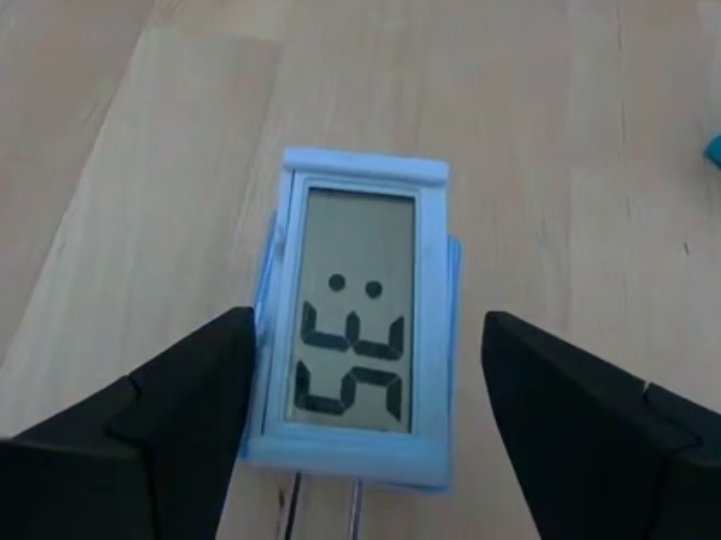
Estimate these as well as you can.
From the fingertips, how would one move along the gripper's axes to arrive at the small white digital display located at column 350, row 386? Left by 0.004 m; down by 0.003 m; back by 0.013 m.
